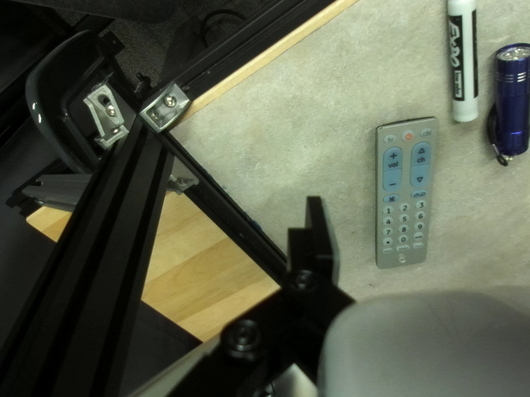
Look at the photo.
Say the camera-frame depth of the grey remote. 33.6 cm
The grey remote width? 4.8 cm
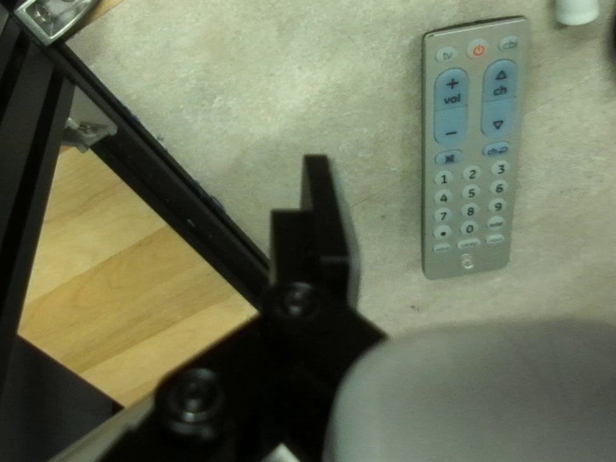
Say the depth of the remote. 33.5 cm
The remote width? 4.8 cm
